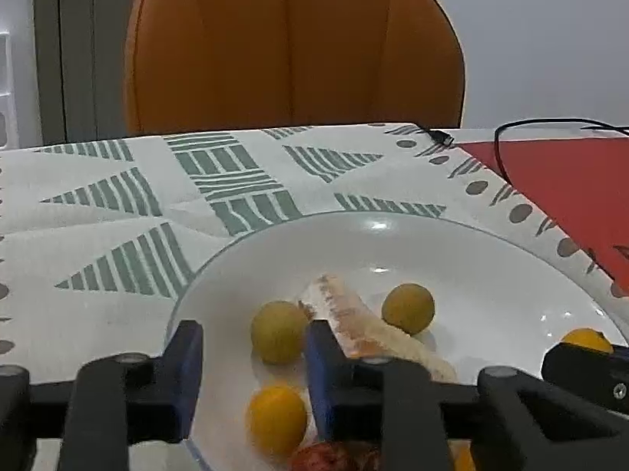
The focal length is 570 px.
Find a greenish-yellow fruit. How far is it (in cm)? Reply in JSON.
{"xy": [279, 331], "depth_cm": 23.7}
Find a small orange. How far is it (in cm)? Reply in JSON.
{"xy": [277, 419], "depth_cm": 18.6}
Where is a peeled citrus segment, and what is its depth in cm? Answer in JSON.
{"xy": [351, 315], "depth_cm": 25.1}
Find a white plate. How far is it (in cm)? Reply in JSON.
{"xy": [493, 254], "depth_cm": 28.1}
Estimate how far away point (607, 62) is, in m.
0.809
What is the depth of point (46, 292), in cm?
27.5
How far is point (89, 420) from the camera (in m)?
0.078
